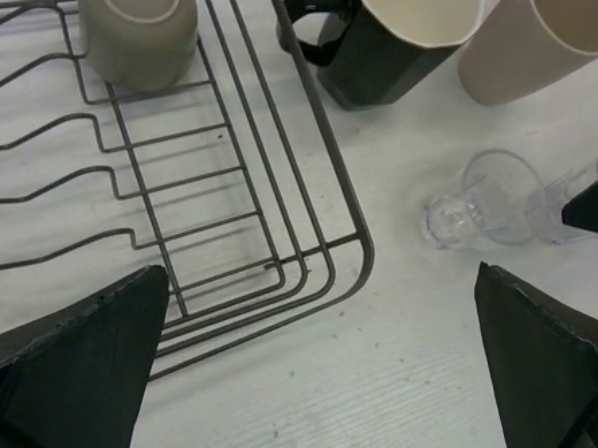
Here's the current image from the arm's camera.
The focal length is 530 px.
### Which side of the photo is the black mug on, left or right?
Options: left | right
right

### Trimming a strip off just one side edge, which side, right or left, would you crop to cut out the beige cup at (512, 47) but keep the black mug?
Options: right | left
right

### From the wrist camera's view, which side of the beige cup faces away from the gripper: left or right?
Options: right | left
right

### From the viewpoint of someone looking back toward the camera, is the rack at (55, 182) on their left or right?
Options: left | right
right

